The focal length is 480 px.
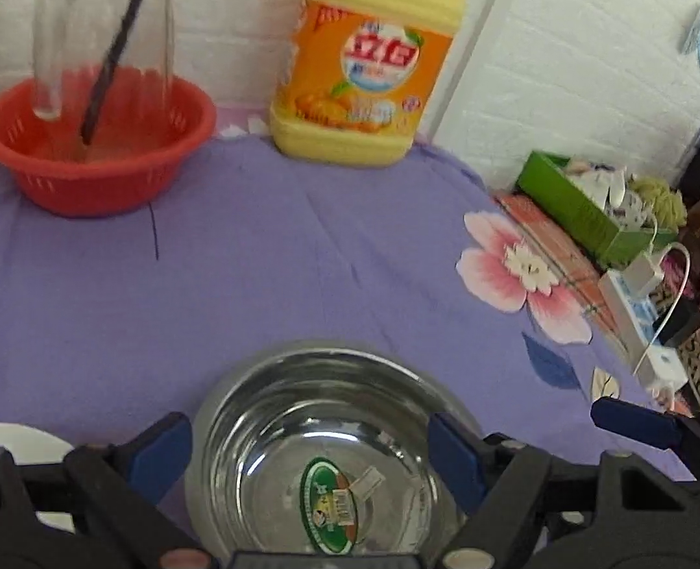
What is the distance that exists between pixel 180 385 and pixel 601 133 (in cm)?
87.2

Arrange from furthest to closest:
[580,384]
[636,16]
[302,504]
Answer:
[636,16] > [580,384] > [302,504]

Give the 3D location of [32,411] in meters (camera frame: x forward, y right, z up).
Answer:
(0.205, -0.165, -0.065)

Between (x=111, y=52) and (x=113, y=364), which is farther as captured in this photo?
(x=111, y=52)

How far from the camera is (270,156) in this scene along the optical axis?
17.42 inches

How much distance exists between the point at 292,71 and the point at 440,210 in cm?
19.5

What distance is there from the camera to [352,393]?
243 mm

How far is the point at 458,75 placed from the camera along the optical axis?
580 mm

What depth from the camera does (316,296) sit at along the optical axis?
0.33 m

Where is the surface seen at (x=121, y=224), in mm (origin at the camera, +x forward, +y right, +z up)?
(324, -166, 45)

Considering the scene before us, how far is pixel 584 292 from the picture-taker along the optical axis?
61.3cm

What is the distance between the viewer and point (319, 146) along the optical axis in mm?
447

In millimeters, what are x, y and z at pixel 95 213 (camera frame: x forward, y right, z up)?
(311, -182, 52)

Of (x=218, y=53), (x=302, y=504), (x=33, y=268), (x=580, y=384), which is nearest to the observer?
(x=302, y=504)

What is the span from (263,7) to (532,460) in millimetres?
470

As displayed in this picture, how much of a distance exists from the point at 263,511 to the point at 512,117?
0.66 m

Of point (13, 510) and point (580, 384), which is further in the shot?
point (580, 384)

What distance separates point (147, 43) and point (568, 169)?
715 millimetres

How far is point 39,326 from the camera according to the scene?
0.794 ft

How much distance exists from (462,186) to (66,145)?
1.310ft

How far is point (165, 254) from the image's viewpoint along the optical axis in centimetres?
31.6

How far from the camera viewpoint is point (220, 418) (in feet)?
0.65

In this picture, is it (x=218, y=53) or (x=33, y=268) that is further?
(x=218, y=53)
